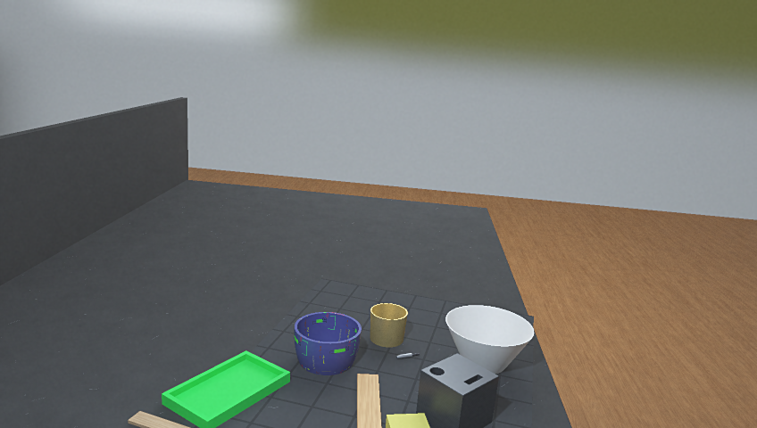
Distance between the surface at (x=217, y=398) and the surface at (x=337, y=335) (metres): 0.22
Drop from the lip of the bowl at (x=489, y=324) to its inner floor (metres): 0.06
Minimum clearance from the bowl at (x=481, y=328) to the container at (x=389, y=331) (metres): 0.07
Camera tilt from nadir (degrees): 74
